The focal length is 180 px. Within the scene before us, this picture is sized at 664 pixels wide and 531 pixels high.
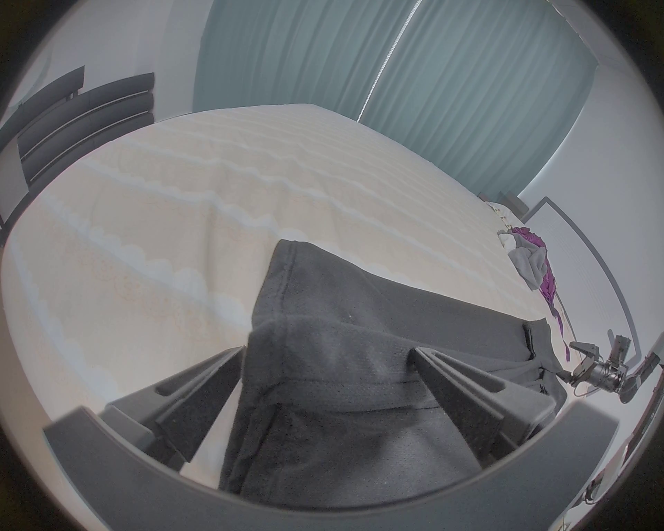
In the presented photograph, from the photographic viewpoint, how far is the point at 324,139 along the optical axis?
1.232 ft

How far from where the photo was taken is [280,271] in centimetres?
11.9

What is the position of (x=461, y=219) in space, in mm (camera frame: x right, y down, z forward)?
(353, -127, 412)

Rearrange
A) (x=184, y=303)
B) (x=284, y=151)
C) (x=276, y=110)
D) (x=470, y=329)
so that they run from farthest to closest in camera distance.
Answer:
(x=276, y=110) → (x=284, y=151) → (x=470, y=329) → (x=184, y=303)

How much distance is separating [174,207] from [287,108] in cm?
76.0

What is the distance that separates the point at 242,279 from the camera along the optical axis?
111 millimetres

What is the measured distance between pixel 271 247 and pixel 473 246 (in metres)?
0.406

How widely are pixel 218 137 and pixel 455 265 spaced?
1.412 ft

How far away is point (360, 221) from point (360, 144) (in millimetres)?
420

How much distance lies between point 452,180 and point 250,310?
1266 millimetres

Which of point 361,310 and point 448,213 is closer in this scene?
point 361,310

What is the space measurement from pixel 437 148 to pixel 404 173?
123.2cm

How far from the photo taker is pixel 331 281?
0.126 metres

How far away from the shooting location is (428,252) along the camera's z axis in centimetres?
22.5

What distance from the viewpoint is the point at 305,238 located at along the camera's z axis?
15.5cm

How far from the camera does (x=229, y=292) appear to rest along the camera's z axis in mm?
102

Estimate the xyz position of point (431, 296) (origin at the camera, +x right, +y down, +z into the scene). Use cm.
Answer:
(10.3, 3.2, 16.9)

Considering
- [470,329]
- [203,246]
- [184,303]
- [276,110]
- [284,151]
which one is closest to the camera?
[184,303]

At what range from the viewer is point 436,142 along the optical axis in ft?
3.779

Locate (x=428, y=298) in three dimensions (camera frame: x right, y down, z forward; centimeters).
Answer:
(9.8, 3.3, 16.6)

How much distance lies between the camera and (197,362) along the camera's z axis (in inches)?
2.90

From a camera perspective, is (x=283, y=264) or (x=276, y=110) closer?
(x=283, y=264)

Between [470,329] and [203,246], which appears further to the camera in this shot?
[470,329]
